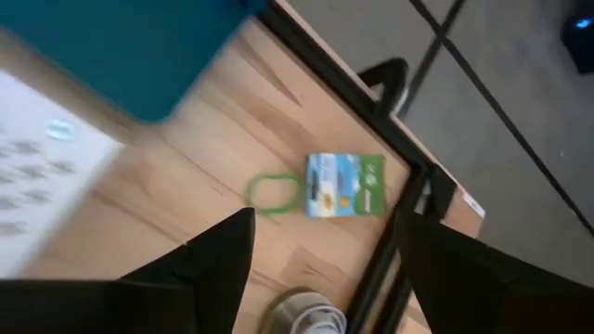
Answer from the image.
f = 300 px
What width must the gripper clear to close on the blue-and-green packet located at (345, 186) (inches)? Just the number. 2.9
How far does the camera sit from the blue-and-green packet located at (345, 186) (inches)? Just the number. 14.4
